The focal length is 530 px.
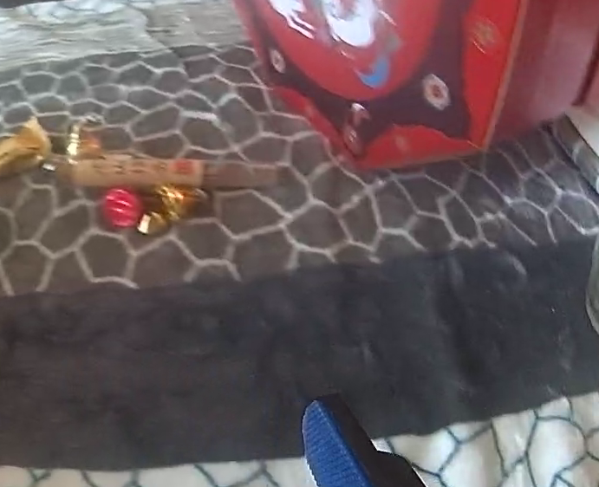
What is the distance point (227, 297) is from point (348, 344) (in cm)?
6.3

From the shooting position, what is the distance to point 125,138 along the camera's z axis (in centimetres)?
33.1

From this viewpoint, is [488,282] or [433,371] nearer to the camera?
[433,371]

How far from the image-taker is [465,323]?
258 millimetres

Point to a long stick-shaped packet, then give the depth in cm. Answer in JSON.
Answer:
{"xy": [163, 173], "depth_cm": 28.0}

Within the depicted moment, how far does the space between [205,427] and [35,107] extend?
27.4 cm

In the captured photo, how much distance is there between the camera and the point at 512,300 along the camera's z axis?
27.0 centimetres

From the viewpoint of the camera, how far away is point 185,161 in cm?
28.6

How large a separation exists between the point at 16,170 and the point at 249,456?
22.7 centimetres

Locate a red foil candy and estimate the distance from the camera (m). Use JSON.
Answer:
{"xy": [121, 206], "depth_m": 0.276}

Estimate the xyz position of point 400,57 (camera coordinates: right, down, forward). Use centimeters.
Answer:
(5.3, -8.8, 24.5)

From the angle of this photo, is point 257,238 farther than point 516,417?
Yes

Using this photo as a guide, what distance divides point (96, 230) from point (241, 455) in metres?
0.15

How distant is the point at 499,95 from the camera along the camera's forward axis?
0.686 ft

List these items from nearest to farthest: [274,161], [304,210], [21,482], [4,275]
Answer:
[21,482]
[4,275]
[304,210]
[274,161]

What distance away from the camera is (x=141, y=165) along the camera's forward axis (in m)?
0.28

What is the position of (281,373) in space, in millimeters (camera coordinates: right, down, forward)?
(-7, 57, 233)

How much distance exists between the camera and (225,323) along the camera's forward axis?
246mm

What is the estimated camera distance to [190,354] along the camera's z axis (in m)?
0.23
